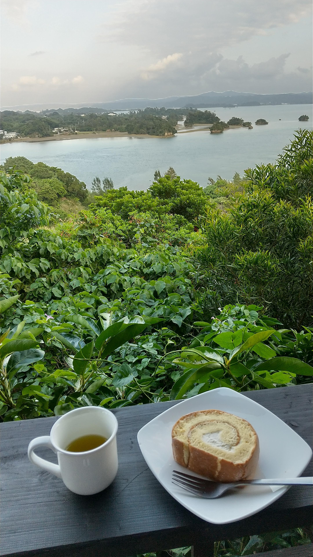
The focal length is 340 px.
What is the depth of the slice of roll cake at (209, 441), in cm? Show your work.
Endpoints: (172, 446), (258, 446)
Physical span: about 9.1 cm
Apparent span = 258 - 172 = 86 px
Distance from the camera = focal length * physical span / apparent span = 340 * 9.1 / 86 = 36.0 cm
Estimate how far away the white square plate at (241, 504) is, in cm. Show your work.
Endpoints: (175, 405), (273, 502)
Physical span: about 14.9 cm
Apparent span = sqrt((273 - 175)^2 + (502 - 405)^2) = 138 px
Distance from the camera = focal length * physical span / apparent span = 340 * 14.9 / 138 = 36.7 cm
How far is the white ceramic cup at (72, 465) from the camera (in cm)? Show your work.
Endpoints: (27, 450), (117, 450)
Physical span: about 9.3 cm
Apparent span = 117 - 27 = 90 px
Distance from the camera = focal length * physical span / apparent span = 340 * 9.3 / 90 = 35.1 cm
